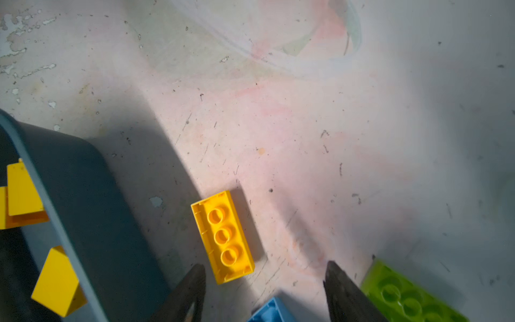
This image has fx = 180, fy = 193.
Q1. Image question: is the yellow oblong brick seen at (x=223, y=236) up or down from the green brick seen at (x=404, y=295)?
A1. up

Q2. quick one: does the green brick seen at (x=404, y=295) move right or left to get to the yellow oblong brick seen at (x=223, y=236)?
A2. left

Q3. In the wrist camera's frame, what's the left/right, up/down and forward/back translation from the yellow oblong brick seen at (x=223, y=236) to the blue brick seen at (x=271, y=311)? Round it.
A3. right 4 centimetres, down 5 centimetres and back 1 centimetre

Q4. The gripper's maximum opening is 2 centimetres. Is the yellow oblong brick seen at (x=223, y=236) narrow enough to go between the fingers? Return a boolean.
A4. false

